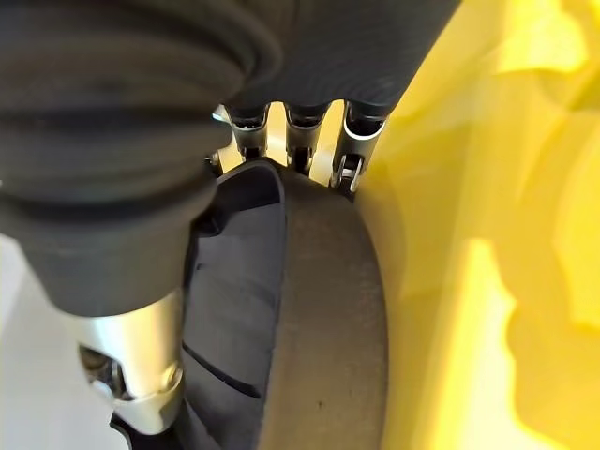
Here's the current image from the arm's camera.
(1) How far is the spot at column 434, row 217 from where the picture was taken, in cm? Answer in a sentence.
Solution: That's 12.2cm.
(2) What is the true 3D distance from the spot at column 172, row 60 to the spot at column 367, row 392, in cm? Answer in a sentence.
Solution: That's roughly 10.2cm.
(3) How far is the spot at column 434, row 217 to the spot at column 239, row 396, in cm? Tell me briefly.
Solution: approx 14.4cm
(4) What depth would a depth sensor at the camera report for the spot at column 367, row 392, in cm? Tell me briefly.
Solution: 9.6cm or so.
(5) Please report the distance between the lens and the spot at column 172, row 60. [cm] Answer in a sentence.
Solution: It's 4.6cm away.
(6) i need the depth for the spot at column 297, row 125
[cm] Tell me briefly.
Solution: About 12.2cm.
